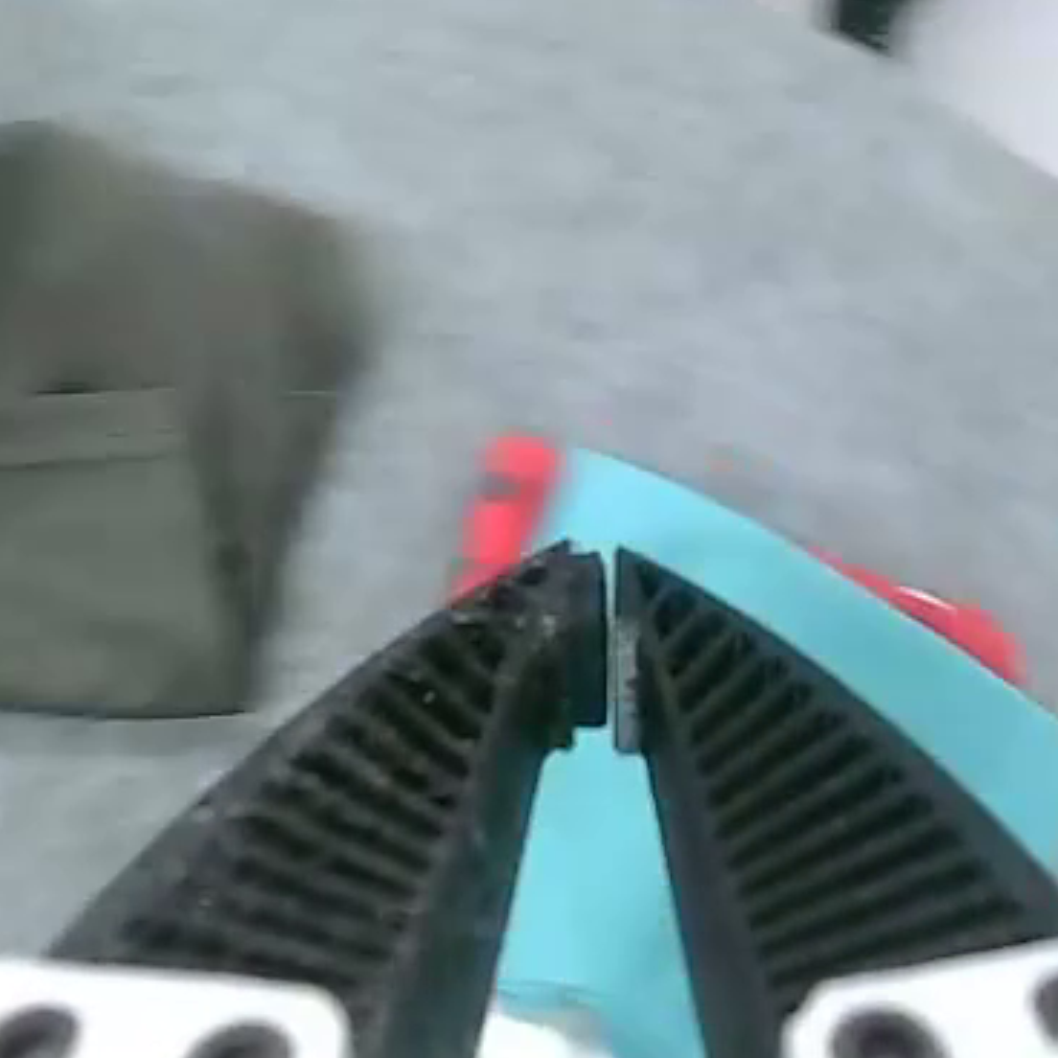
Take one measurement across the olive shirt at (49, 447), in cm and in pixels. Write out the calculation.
Physical size ~ 14.5 cm
Opposite edges: (25, 707), (78, 140)
Size in the image = sqrt((78 - 25)**2 + (707 - 140)**2) = 569 px
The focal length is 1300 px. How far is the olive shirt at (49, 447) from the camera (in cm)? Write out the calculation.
Depth = focal length * physical size / size in the image = 1300 * 14.5 / 569 = 33.1 cm
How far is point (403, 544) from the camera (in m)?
0.35
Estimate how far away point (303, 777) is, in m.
0.10
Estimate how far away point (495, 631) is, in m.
0.12
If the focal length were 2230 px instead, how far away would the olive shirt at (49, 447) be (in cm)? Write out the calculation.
Depth = focal length * physical size / size in the image = 2230 * 14.5 / 569 = 56.8 cm
